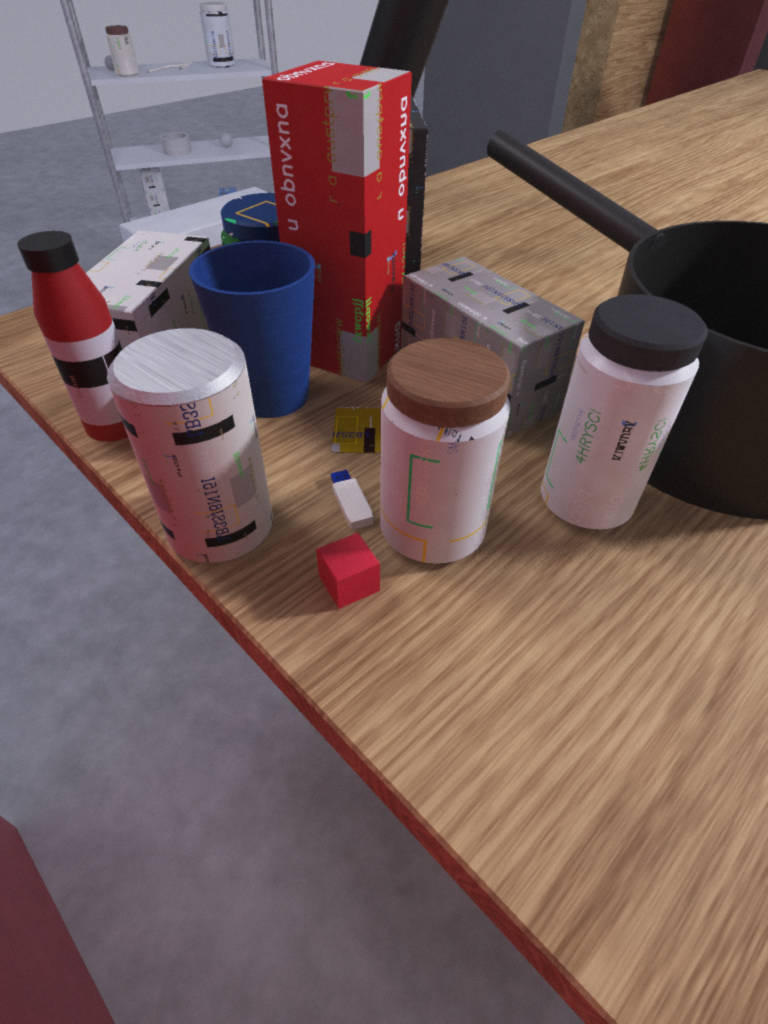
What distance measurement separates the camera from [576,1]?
60.25 inches

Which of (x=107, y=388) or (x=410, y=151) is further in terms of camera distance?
(x=410, y=151)

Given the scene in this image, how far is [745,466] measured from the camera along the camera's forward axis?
1.194 ft

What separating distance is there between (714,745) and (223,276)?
0.42m

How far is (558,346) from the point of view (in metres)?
0.41

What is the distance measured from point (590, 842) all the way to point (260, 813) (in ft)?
2.92

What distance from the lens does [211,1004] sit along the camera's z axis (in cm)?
83.5

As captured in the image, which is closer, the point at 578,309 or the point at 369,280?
the point at 369,280

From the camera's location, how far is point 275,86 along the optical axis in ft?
1.22

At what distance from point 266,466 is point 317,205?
182 millimetres

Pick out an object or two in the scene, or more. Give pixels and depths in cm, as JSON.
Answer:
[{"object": "box", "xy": [345, 202], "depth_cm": 39.8}, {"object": "cube", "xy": [348, 570], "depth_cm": 32.4}]

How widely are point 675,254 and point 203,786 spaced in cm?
103.8

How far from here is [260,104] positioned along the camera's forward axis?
435.1cm

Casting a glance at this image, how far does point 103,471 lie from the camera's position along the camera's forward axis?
41.6 cm

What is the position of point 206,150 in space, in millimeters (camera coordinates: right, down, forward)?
(-604, -1230, 2035)

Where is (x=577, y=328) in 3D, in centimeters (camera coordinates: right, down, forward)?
(13.4, -12.7, 41.4)

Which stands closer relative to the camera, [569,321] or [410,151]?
[569,321]

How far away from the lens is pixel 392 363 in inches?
11.76
